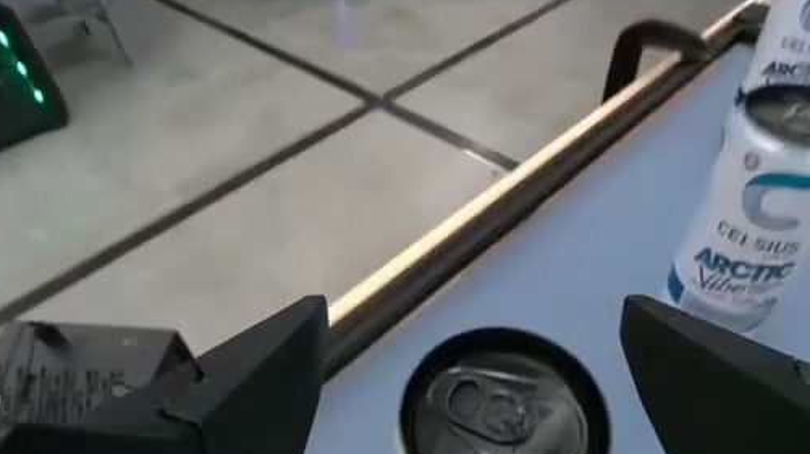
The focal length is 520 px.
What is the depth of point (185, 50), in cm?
258.2
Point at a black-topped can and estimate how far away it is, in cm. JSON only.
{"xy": [503, 424], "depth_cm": 14.0}
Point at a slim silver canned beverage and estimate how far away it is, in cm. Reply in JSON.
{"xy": [797, 152], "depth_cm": 22.1}
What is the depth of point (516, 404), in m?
0.144
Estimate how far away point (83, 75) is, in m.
2.435
